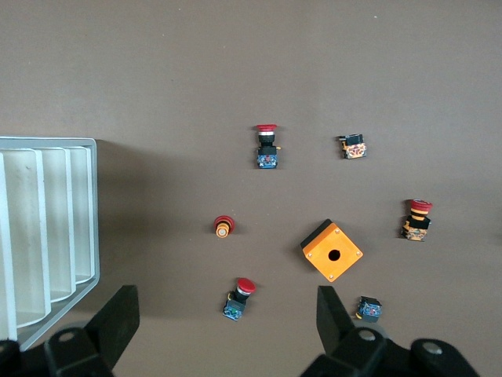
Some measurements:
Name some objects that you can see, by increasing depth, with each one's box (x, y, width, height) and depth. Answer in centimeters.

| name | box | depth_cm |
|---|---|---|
| white plastic tray | [0, 137, 99, 213] | 47.9 |
| orange block with hole | [300, 219, 63, 63] | 53.5 |
| small orange black block | [339, 134, 28, 25] | 54.0 |
| small orange black block | [214, 215, 21, 23] | 55.6 |
| small blue black block | [355, 296, 27, 27] | 59.6 |

